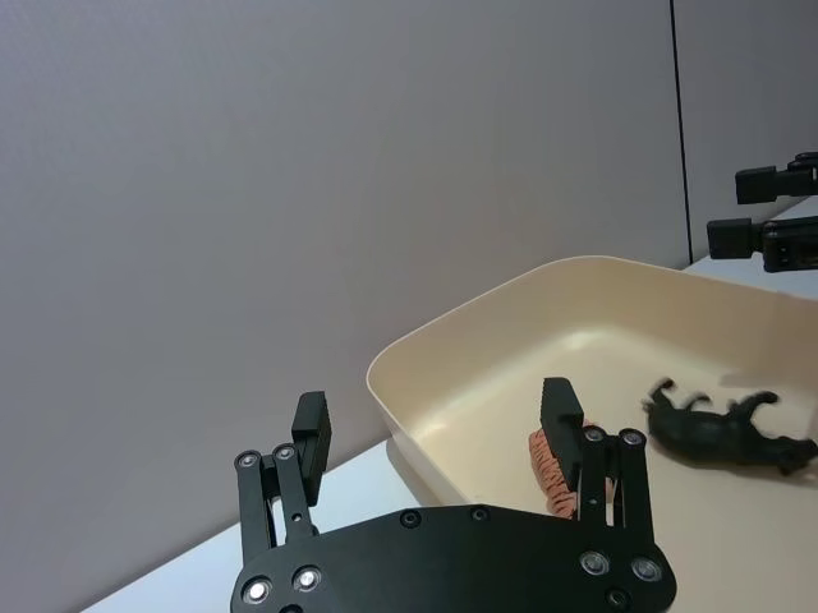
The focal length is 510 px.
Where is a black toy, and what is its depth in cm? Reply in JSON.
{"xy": [722, 436], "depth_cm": 29.9}
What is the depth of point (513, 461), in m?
0.354
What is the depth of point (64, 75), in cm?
26.0
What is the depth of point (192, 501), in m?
0.355
